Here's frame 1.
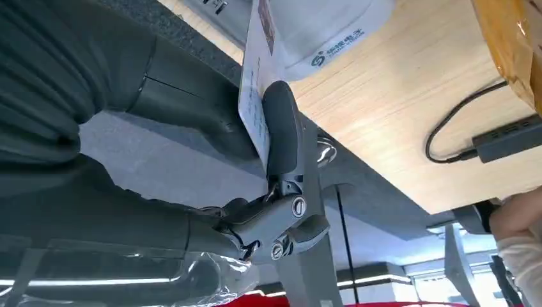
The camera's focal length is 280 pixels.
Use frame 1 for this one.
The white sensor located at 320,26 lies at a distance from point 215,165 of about 1.69 m.
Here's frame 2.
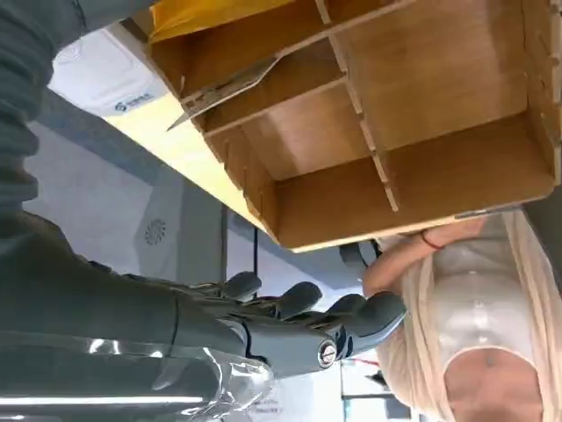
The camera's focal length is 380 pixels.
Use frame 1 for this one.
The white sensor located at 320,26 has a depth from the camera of 0.16 m.
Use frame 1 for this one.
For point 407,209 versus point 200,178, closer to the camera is point 200,178.
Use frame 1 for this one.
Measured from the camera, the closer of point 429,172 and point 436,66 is point 436,66.
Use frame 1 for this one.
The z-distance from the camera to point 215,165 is 1.80 m.
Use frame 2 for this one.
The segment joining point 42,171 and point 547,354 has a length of 2.06 m.
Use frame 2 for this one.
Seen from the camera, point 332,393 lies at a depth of 5.46 m.
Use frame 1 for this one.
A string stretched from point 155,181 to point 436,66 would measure 1.98 m.
